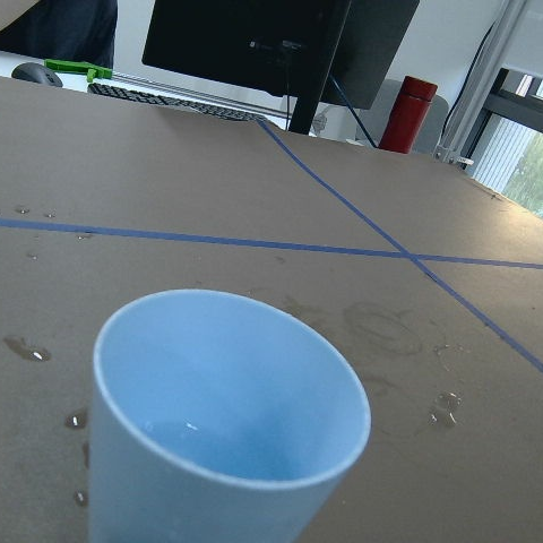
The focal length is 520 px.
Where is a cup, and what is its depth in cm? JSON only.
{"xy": [231, 417], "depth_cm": 18.9}
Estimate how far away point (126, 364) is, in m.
0.17
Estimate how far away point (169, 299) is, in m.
0.17
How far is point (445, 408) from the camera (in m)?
0.30
